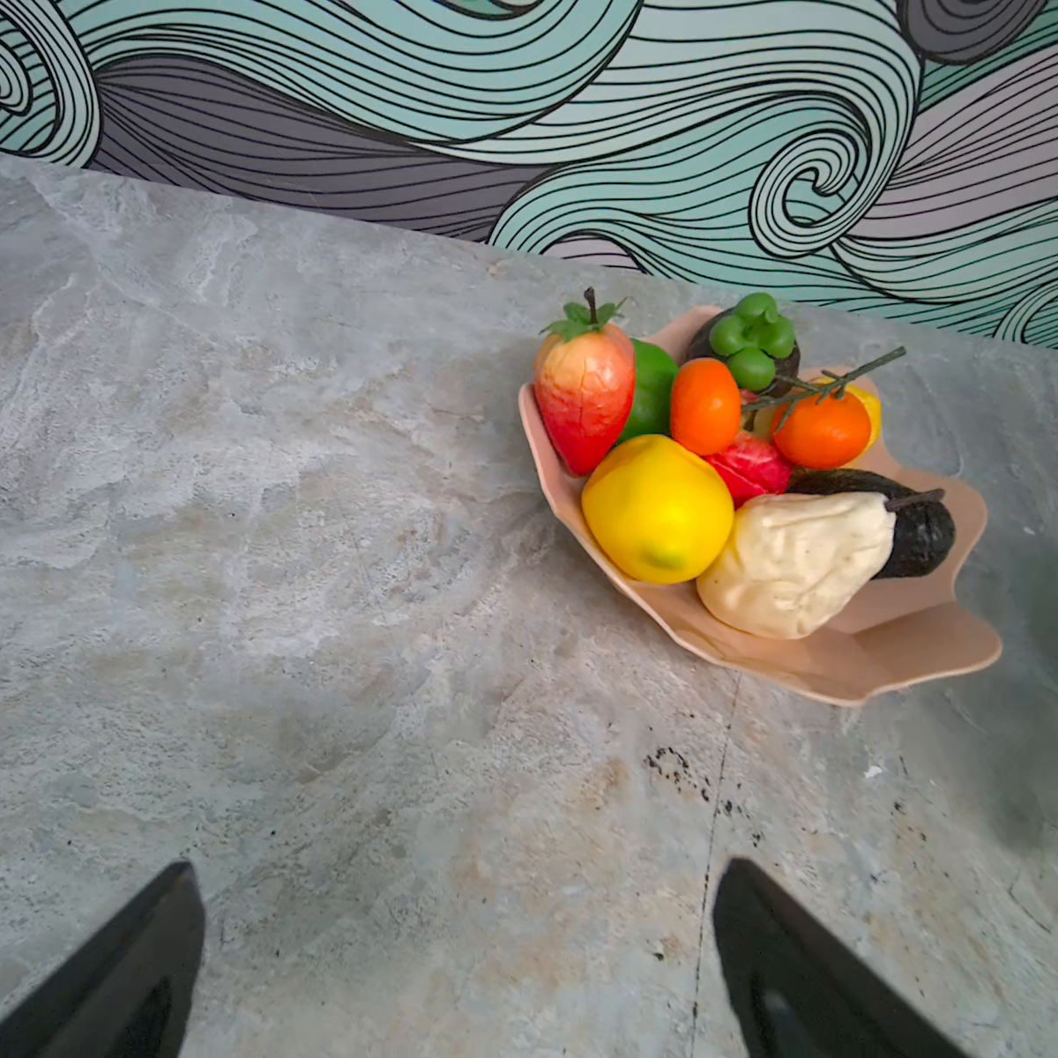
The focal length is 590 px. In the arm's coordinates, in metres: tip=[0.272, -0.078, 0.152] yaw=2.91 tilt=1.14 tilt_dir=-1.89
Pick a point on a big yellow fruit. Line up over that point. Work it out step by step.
Big yellow fruit: at (656, 501)
Spot straight below the gripper: (375, 977)
Gap right in the image ≈ 0.107 m
Gap up in the image ≈ 0.158 m
Image right, in the arm's axes = (cos(yaw), sin(yaw)) = (cos(2.91), sin(2.91)) = (-0.973, 0.230)
Image up, in the arm's axes = (-sin(yaw), cos(yaw)) = (-0.230, -0.973)
Move = gap right × image right + gap up × image up = 0.107 × (-0.973, 0.230) + 0.158 × (-0.230, -0.973) = (-0.140, -0.129) m
Goal = tip + move = (0.272, -0.078) + (-0.140, -0.129) = (0.132, -0.207) m
Length of the move = √((-0.140)² + (-0.129)²) = 0.190 m
Lined up to begin with (within 0.02 m)? 0.190 ≥ 0.02, so no
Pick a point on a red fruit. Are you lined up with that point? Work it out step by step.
Red fruit: at (585, 361)
Spot straight below the gripper: (375, 977)
Gap right in the image ≈ 0.073 m
Gap up in the image ≈ 0.212 m
Image right, in the arm's axes = (cos(yaw), sin(yaw)) = (cos(2.91), sin(2.91)) = (-0.973, 0.230)
Image up, in the arm's axes = (-sin(yaw), cos(yaw)) = (-0.230, -0.973)
Move = gap right × image right + gap up × image up = 0.073 × (-0.973, 0.230) + 0.212 × (-0.230, -0.973) = (-0.120, -0.189) m
Goal = tip + move = (0.272, -0.078) + (-0.120, -0.189) = (0.152, -0.267) m
Length of the move = √((-0.120)² + (-0.189)²) = 0.224 m
Lined up (within 0.02 m)? 0.224 ≥ 0.02, so no
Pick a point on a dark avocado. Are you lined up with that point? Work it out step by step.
Dark avocado: at (926, 531)
Spot straight below the gripper: (375, 977)
Gap right in the image ≈ 0.244 m
Gap up in the image ≈ 0.159 m
Image right, in the arm's axes = (cos(yaw), sin(yaw)) = (cos(2.91), sin(2.91)) = (-0.973, 0.230)
Image up, in the arm's axes = (-sin(yaw), cos(yaw)) = (-0.230, -0.973)
Move = gap right × image right + gap up × image up = 0.244 × (-0.973, 0.230) + 0.159 × (-0.230, -0.973) = (-0.274, -0.099) m
Goal = tip + move = (0.272, -0.078) + (-0.274, -0.099) = (-0.002, -0.177) m
Length of the move = √((-0.274)² + (-0.099)²) = 0.291 m
Lined up (within 0.02 m)? 0.291 ≥ 0.02, so no
